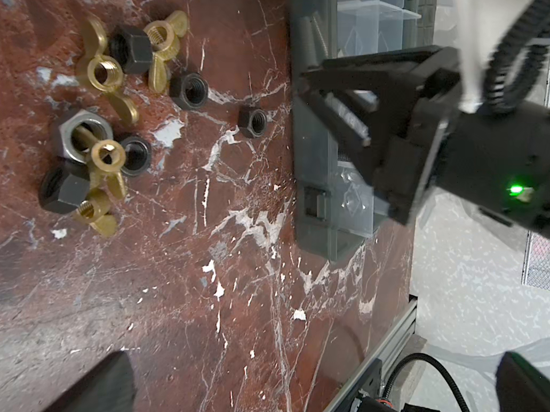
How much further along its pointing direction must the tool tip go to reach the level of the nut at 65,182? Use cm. 8.0
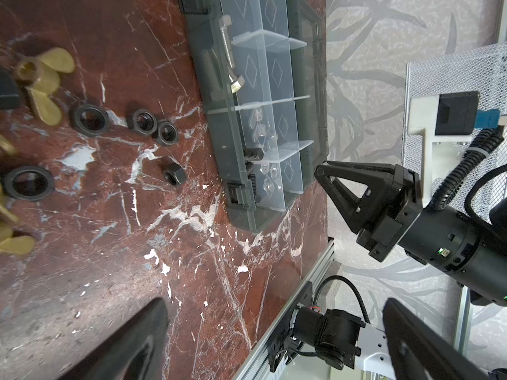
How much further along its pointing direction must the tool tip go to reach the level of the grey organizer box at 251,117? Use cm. 23.8
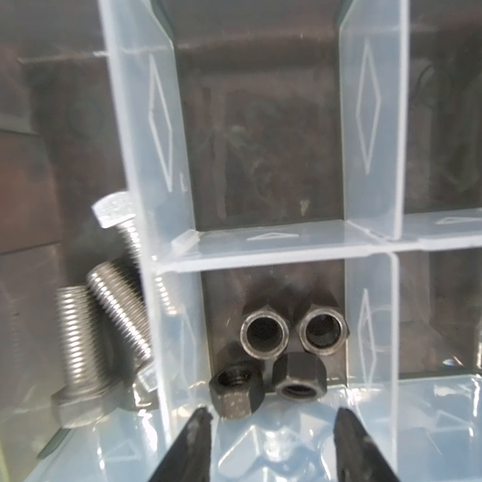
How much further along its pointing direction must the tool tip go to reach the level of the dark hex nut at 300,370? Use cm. 3.0
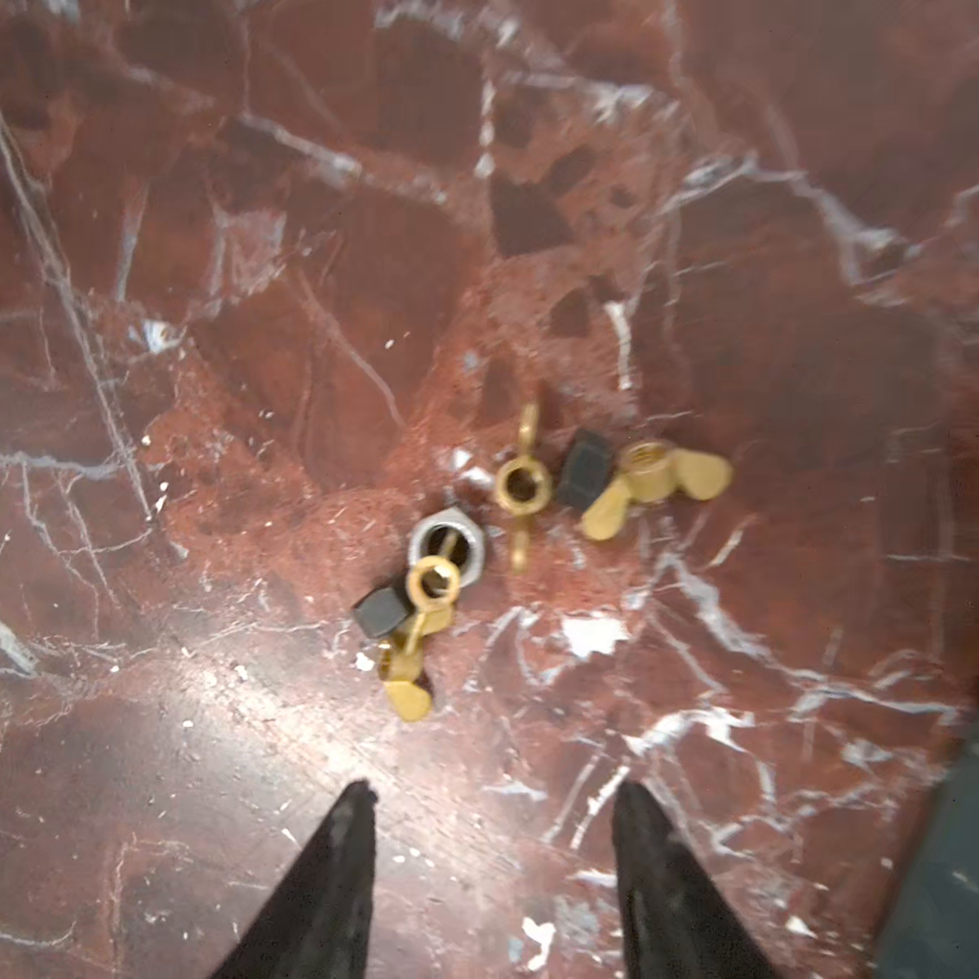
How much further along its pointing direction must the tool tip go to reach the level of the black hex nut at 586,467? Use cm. 8.7
